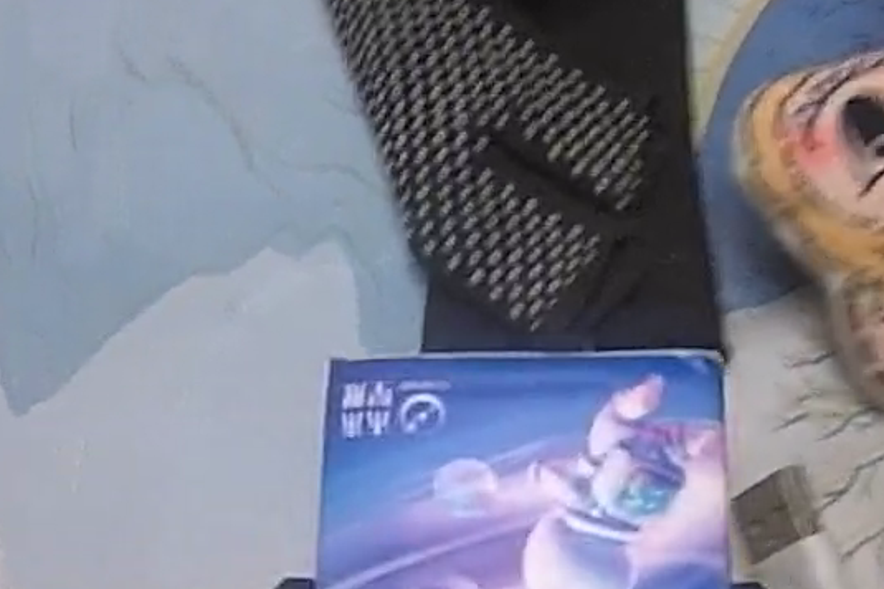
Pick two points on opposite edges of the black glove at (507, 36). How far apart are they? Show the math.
Actual size ≈ 6.5 cm
Endpoints: (342, 52), (684, 20)
Apparent size = √((684 − 342)² + (52 − 20)²) = 343 px
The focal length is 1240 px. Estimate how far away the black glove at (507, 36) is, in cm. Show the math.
Depth = focal length × actual size ÷ apparent size = 1240 × 6.5 ÷ 343 = 23.5 cm
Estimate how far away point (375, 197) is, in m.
0.218
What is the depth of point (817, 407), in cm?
20.2
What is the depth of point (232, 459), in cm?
19.8
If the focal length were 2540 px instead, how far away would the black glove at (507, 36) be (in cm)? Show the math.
Depth = focal length × actual size ÷ apparent size = 2540 × 6.5 ÷ 343 = 48.1 cm
